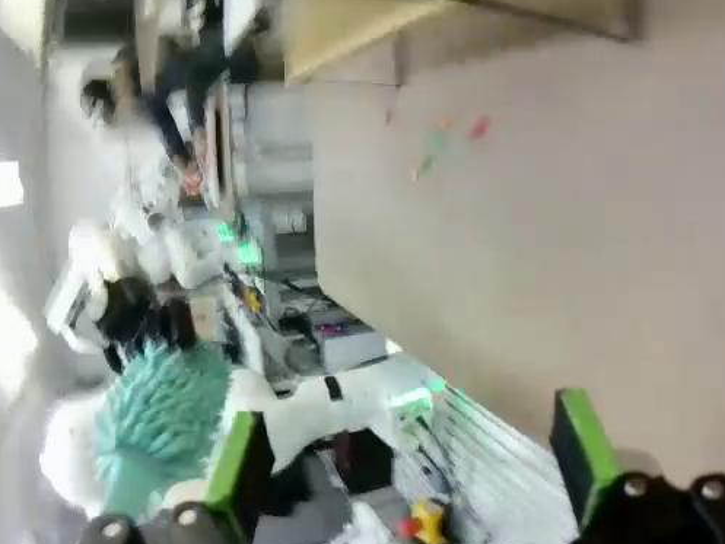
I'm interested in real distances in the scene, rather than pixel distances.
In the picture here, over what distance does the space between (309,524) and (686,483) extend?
3.558 metres

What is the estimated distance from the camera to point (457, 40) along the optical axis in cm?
55.4

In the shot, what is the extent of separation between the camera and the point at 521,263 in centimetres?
49.5

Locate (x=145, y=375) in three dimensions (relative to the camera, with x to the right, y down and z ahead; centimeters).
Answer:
(-22.0, 10.6, 50.3)

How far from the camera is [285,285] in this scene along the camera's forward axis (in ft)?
8.130

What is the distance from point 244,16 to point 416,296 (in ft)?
4.618

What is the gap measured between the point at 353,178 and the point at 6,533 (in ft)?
11.475

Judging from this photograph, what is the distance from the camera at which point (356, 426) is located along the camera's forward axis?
965 millimetres

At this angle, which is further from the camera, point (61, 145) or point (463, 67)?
point (61, 145)

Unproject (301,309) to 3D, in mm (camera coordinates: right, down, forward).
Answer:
(-303, 189, 2624)

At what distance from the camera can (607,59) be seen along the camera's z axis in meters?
0.361

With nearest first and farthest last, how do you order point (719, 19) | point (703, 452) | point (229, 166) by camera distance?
point (719, 19) < point (703, 452) < point (229, 166)

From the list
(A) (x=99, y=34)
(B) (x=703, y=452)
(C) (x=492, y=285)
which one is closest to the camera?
(B) (x=703, y=452)

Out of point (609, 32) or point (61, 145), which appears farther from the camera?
point (61, 145)

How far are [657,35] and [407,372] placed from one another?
0.776m

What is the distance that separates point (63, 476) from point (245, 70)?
2080 millimetres

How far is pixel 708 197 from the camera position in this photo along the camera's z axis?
0.296 m

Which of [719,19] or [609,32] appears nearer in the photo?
[719,19]

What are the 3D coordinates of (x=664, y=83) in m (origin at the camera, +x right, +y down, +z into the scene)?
(0.212, -0.130, 0.315)

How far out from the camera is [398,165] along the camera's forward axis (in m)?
0.727

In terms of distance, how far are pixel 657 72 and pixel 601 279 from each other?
16.8cm

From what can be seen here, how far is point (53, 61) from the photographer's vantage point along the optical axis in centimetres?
508.7

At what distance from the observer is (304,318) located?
2666 millimetres
